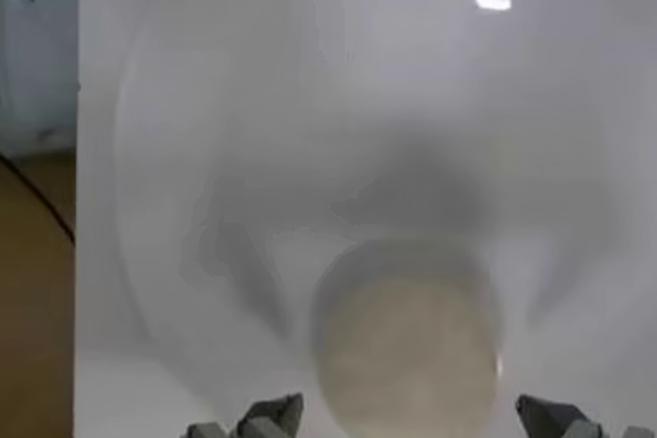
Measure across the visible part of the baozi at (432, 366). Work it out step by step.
Real span ≈ 8.3 cm
Opposite edges: (318, 366), (495, 366)
Apparent span = 495 − 318 = 177 px
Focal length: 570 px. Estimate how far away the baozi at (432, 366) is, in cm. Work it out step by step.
Distance = focal length × real span / apparent span = 570 × 8.3 / 177 = 26.7 cm
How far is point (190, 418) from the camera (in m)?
0.273
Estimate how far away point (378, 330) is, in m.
0.265
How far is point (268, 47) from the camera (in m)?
0.260
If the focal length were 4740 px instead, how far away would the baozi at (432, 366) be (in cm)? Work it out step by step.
Distance = focal length × real span / apparent span = 4740 × 8.3 / 177 = 222.3 cm
